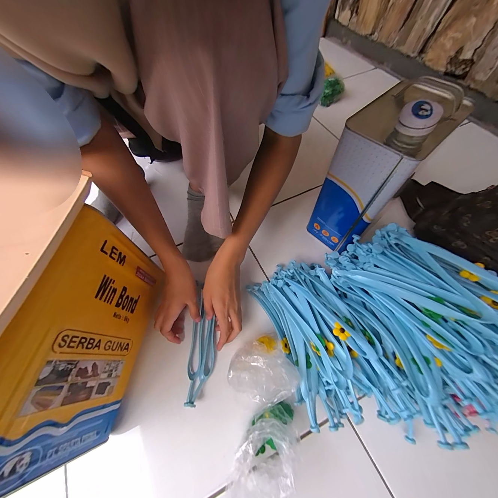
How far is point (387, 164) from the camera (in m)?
0.315
